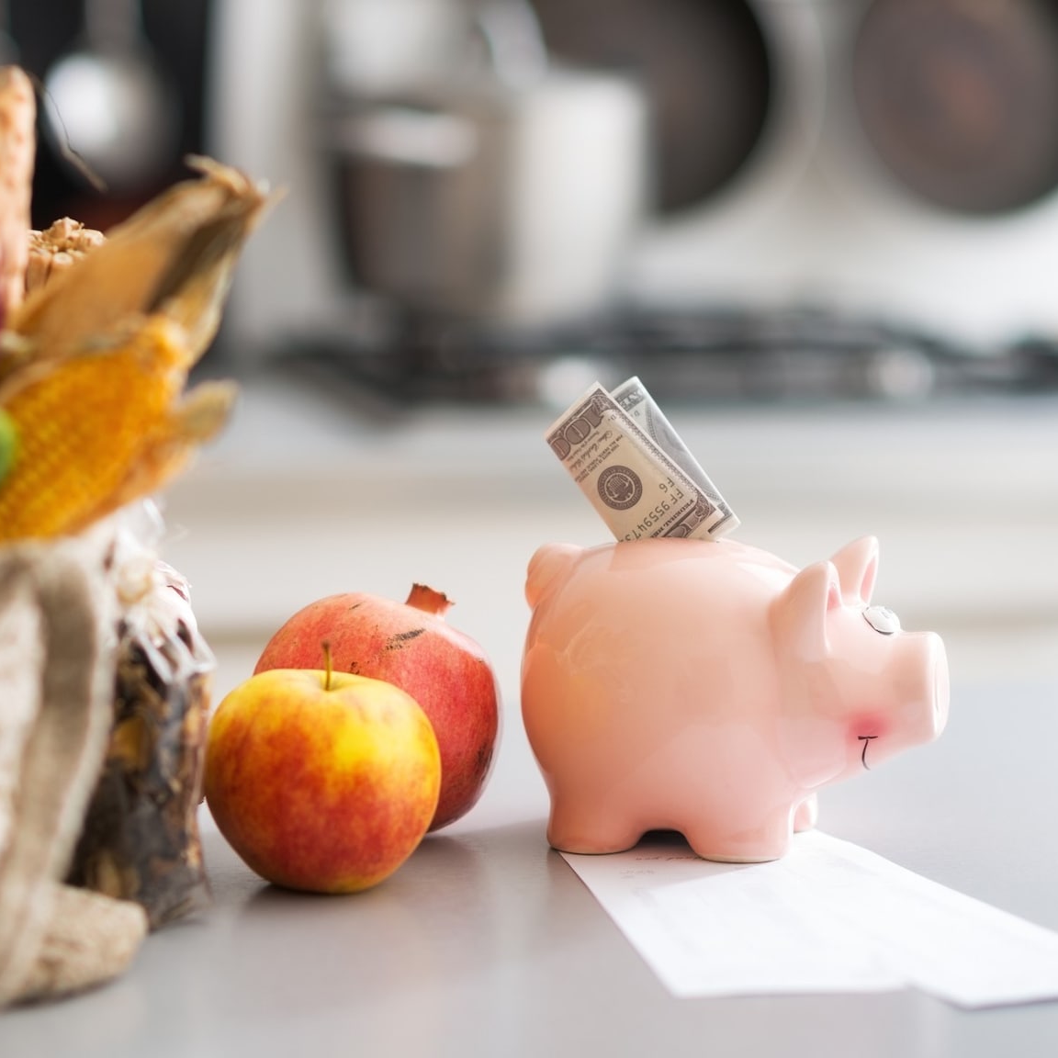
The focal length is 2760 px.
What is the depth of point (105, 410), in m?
0.812
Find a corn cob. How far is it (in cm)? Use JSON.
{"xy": [97, 433], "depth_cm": 81.4}
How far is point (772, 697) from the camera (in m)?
0.949
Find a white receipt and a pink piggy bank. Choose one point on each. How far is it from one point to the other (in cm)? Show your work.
White receipt: pixel (832, 927), depth ≈ 91.0 cm
Pink piggy bank: pixel (712, 692), depth ≈ 95.0 cm
Offset across the image ≈ 8.3 cm
Depth offset = 95.0 − 91.0 = 4.0 cm
Distance = √(offset across the image² + depth offset²) = √(8.3² + 4.0²) = 9.2 cm
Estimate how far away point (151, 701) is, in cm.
88.9
